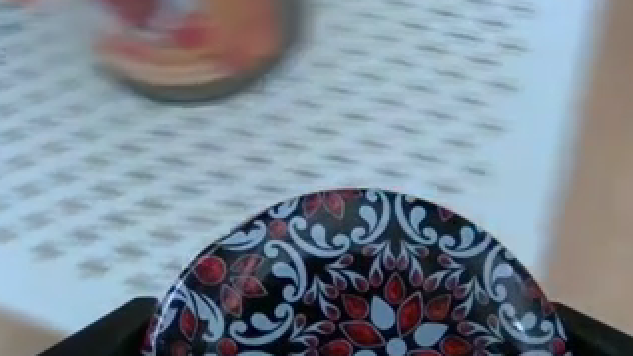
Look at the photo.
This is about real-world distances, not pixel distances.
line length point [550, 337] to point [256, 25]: 13.1 centimeters
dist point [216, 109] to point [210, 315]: 13.4 centimeters
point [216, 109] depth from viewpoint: 21.2 centimeters
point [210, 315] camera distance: 8.6 centimeters
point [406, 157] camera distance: 20.4 centimeters
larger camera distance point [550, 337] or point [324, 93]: point [324, 93]
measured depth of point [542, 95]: 21.4 centimeters
